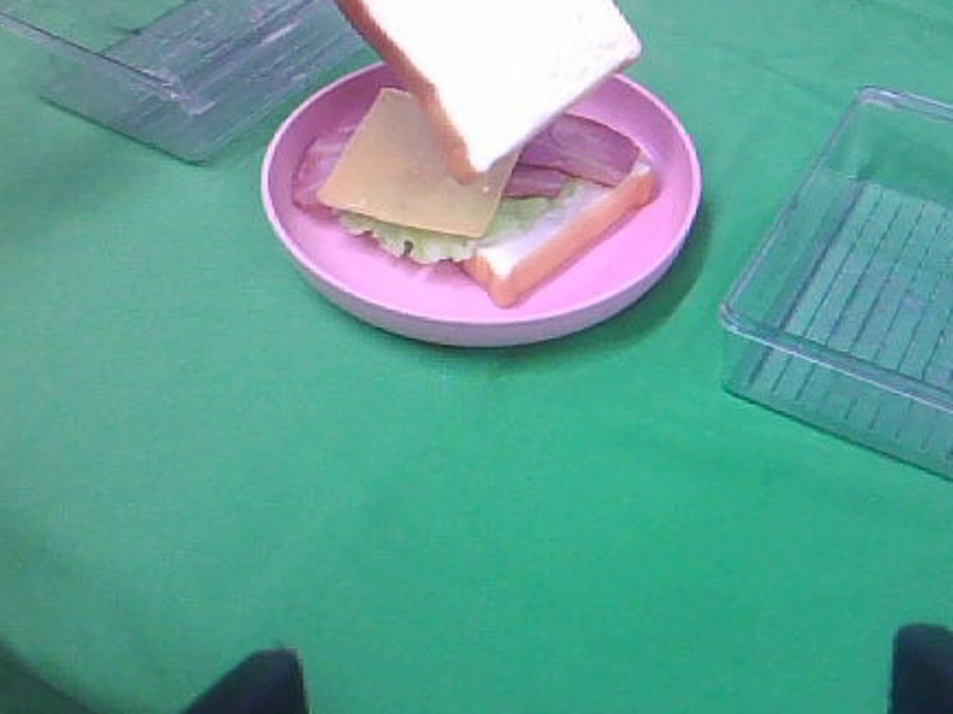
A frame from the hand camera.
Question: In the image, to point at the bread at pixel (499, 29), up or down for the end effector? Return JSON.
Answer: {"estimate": "up"}

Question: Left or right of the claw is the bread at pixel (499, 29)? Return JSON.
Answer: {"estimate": "left"}

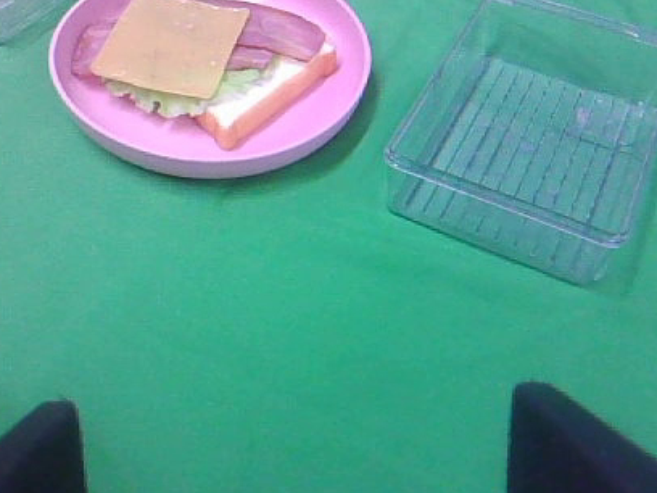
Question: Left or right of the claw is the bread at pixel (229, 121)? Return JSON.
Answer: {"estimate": "left"}

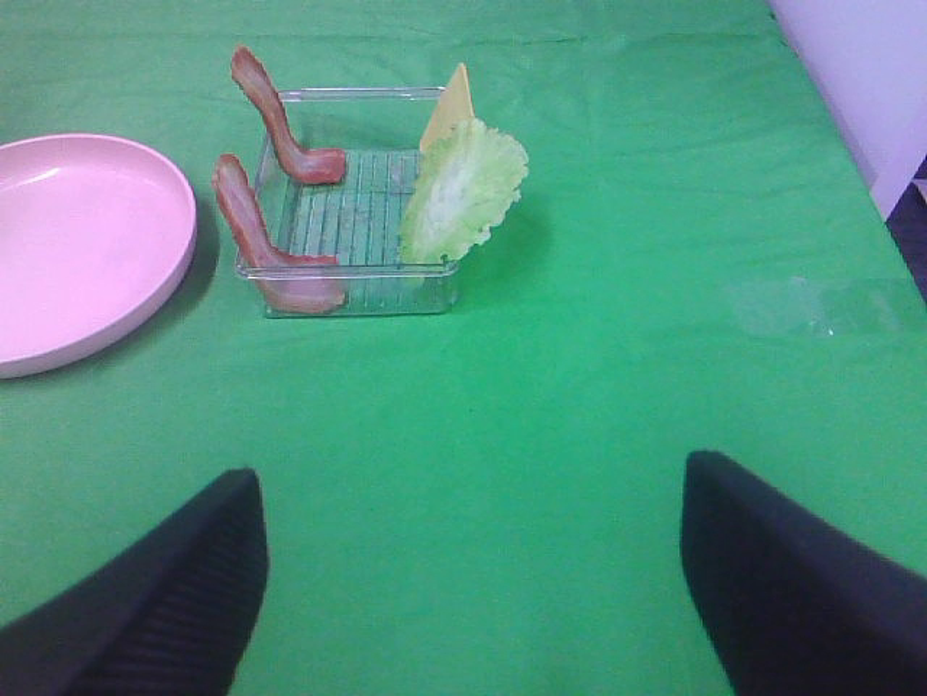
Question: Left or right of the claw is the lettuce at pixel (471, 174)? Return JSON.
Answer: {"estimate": "right"}

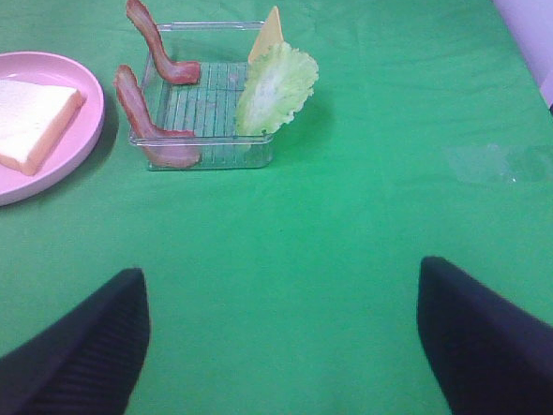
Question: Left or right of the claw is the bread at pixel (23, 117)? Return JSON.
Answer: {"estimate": "left"}

